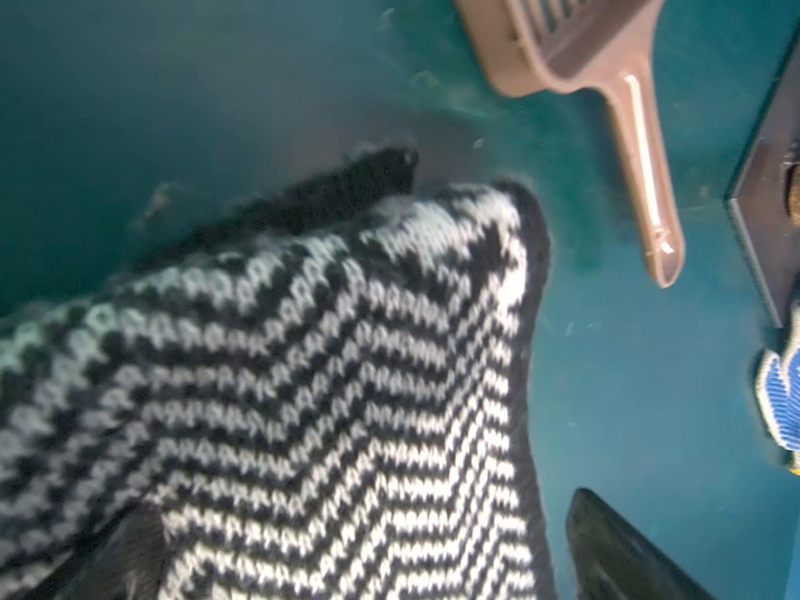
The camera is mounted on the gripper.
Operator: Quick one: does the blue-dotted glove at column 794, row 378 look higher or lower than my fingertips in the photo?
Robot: higher
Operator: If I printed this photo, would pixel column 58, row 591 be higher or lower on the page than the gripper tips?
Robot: lower
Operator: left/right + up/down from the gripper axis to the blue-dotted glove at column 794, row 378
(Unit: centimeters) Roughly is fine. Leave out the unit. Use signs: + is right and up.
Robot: 33, -13
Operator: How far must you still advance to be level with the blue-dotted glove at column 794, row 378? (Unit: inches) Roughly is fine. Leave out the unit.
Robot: 7
